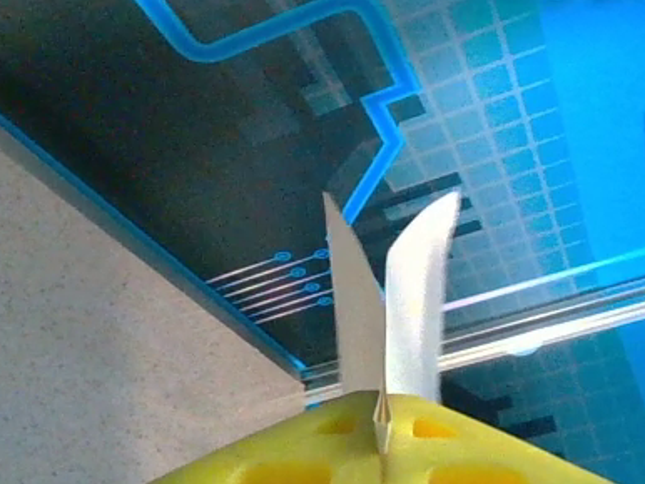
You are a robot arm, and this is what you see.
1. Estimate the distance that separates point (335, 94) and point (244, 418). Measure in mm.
It comes to 372 mm.
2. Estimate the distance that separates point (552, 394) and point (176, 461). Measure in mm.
It comes to 471 mm.
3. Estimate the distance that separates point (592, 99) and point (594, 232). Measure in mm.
It comes to 213 mm.
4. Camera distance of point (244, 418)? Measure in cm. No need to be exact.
Around 72 cm.
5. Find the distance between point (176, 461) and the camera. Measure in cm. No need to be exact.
Estimated at 59 cm.
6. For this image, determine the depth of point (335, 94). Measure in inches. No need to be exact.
Estimated at 21 in.
